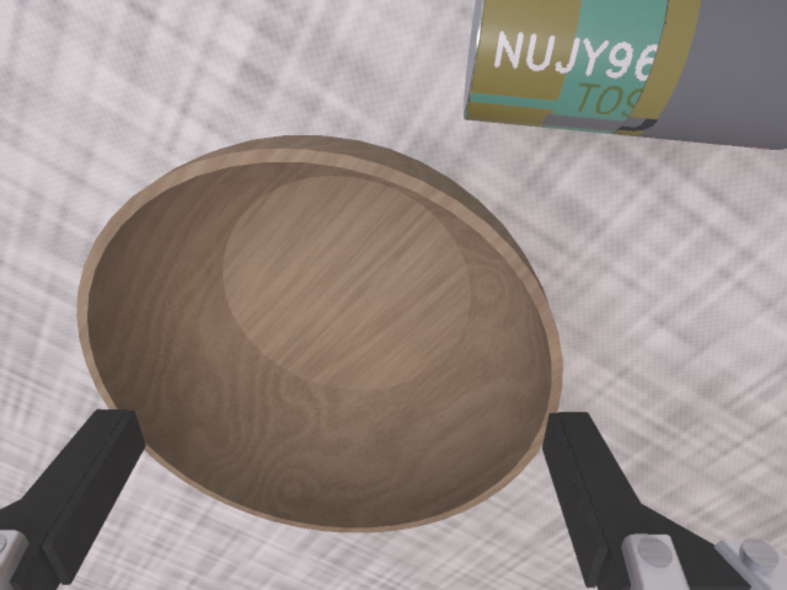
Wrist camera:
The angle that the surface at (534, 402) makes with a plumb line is 6 degrees.
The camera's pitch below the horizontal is 57 degrees.
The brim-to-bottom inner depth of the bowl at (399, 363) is 0.037 m.
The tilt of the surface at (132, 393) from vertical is 5 degrees.
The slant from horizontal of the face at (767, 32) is 15 degrees.
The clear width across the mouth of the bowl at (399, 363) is 0.101 m.
